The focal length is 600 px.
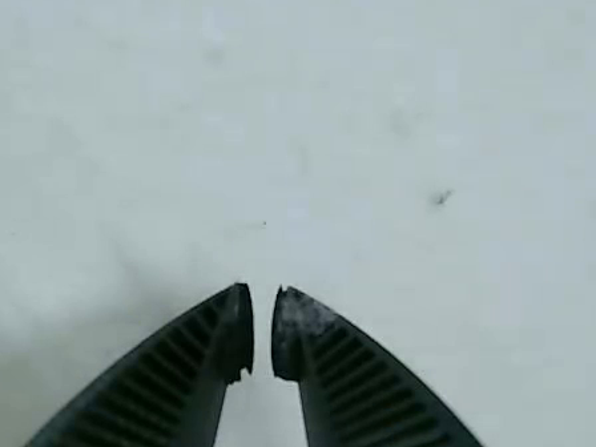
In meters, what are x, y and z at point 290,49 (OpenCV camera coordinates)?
(-0.002, -0.047, 0.164)

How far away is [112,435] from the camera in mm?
90

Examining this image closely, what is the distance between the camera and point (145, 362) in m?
0.10

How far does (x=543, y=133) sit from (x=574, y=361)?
74mm

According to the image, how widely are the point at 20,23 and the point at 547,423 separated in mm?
186

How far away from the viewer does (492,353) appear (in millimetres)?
182

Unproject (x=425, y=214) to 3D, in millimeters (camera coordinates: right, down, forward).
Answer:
(37, -3, 175)

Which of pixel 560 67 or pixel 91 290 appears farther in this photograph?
pixel 560 67

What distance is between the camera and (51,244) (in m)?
0.14

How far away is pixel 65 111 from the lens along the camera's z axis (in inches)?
5.66

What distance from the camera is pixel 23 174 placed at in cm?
14.1

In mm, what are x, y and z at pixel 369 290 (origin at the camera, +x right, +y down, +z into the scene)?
(20, 19, 169)

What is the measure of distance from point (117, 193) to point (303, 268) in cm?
5.2

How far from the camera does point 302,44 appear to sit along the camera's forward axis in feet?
0.54

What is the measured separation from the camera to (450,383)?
0.18 metres

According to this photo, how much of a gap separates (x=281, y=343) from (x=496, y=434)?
0.10 meters

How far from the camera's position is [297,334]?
11.4cm

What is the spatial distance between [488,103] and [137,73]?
10.4 centimetres

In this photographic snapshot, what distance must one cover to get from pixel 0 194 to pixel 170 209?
0.04m
